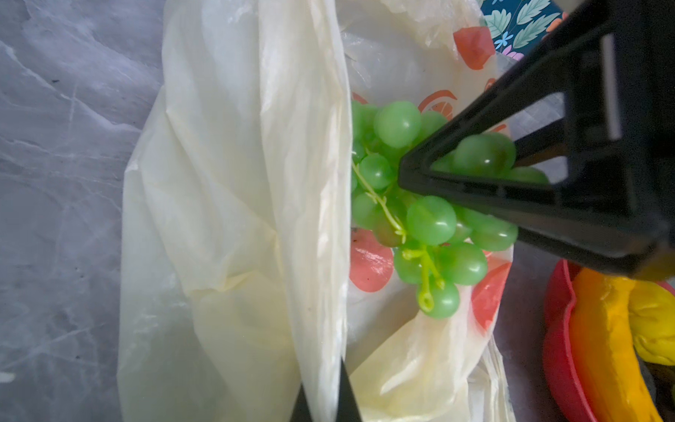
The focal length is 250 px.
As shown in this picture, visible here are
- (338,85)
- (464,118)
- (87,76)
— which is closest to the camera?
(338,85)

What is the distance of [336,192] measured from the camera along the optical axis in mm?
64

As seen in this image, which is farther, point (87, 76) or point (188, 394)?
point (87, 76)

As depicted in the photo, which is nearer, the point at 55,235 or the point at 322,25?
the point at 322,25

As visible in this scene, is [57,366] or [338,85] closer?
[338,85]

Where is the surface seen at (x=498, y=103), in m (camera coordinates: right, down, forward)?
(0.051, -0.032, 0.082)

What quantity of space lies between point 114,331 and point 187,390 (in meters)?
0.043

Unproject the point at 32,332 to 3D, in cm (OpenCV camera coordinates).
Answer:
(-13.0, 4.8, 10.0)

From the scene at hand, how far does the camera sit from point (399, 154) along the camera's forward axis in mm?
112

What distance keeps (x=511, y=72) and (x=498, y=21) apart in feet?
1.891

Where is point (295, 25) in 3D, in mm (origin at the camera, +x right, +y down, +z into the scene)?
(-12, -47, 69)

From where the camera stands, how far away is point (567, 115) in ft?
0.228

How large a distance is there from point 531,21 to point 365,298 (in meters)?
0.652

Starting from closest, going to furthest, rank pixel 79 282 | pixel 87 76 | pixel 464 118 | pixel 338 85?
pixel 338 85
pixel 464 118
pixel 79 282
pixel 87 76

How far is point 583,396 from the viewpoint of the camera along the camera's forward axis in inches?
6.00

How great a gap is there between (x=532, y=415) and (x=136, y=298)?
276 millimetres

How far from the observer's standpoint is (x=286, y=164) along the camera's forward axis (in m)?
0.069

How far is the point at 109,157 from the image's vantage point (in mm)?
140

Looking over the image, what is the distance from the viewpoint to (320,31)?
0.219ft

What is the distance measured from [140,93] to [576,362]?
0.329 meters

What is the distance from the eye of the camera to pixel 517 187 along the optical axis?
7.3cm

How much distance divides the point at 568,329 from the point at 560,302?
0.026m

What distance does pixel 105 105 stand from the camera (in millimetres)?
151
